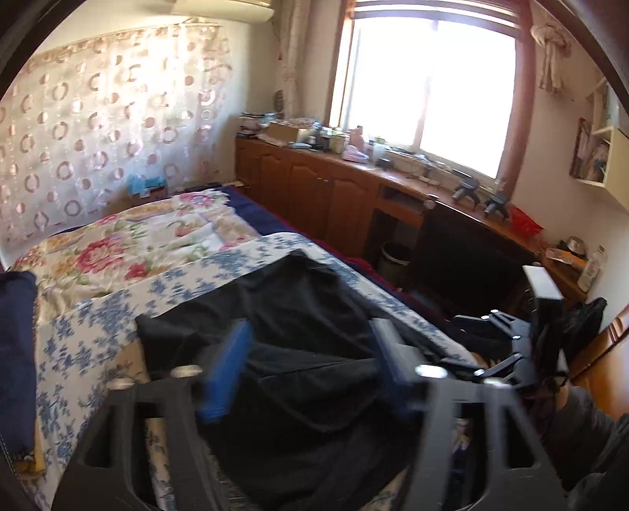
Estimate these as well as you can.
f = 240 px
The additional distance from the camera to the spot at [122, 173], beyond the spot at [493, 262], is 0.76 m.
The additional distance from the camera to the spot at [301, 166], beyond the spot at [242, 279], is 1.16 m.
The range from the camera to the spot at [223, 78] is 1.45 m.
